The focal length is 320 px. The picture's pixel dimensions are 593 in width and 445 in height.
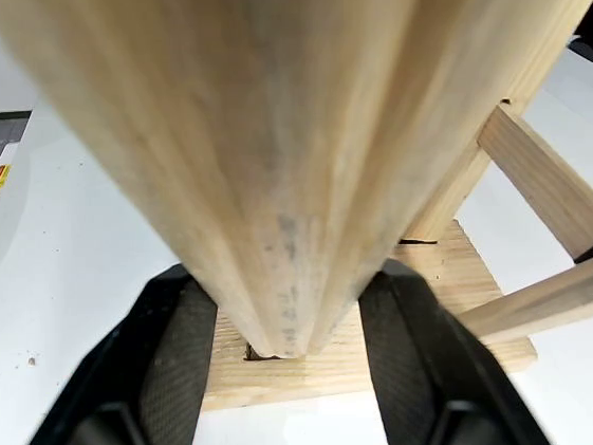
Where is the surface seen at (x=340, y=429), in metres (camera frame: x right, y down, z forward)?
(0.029, 0.133, 0.199)

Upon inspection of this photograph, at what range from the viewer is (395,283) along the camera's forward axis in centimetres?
7.3

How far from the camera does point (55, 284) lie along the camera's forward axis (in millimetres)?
249

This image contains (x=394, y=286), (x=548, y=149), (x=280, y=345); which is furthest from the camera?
(x=548, y=149)

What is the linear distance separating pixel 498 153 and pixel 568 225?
5.0 centimetres

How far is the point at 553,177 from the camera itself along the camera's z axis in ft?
0.461

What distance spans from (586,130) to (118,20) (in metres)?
0.641

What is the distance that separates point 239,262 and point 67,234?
0.288 meters

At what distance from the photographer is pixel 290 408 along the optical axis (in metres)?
0.205

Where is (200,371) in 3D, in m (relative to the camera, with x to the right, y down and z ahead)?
(-0.023, 0.036, 0.075)

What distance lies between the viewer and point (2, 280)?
24.7cm

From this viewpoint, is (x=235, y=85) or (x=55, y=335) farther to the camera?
(x=55, y=335)

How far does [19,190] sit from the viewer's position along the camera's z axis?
31.0 centimetres

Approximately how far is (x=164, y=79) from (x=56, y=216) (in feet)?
1.066

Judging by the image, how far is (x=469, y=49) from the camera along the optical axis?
0.122ft

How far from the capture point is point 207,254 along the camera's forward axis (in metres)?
0.062

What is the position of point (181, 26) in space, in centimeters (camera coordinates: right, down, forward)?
(-1.2, -2.0, 3.4)

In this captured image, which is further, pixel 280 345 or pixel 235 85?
pixel 280 345

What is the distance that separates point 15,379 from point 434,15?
0.286 m

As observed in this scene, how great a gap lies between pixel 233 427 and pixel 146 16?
0.221m

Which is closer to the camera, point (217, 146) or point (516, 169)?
point (217, 146)

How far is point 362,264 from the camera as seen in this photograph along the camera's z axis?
69 millimetres

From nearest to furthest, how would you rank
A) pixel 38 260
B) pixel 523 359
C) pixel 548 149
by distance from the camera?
pixel 548 149 < pixel 523 359 < pixel 38 260
